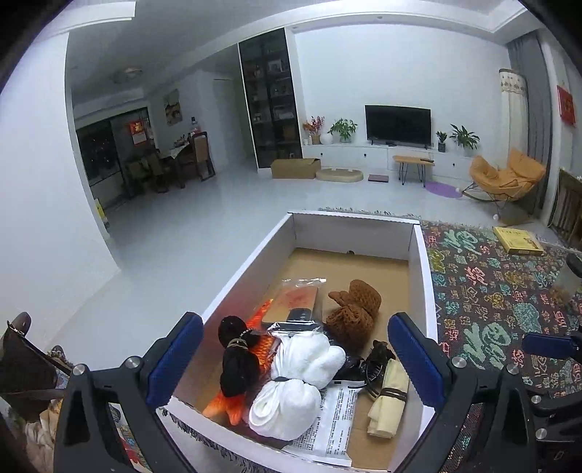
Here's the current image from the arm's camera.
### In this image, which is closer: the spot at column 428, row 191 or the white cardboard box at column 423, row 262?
white cardboard box at column 423, row 262

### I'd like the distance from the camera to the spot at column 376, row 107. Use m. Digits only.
2.329

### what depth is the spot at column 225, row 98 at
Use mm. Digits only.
3407

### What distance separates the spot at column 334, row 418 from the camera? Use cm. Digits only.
22.0

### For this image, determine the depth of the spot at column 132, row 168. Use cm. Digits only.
349.4

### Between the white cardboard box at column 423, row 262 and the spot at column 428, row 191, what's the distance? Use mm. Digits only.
2334

